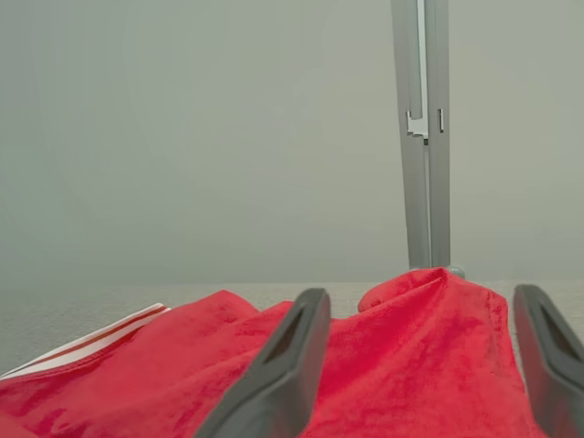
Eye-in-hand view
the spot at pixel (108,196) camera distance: 91 centimeters
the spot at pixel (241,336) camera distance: 34 centimeters
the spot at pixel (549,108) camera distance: 64 centimeters
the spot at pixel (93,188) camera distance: 91 centimeters
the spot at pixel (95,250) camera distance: 96 centimeters
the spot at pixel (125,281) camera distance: 97 centimeters
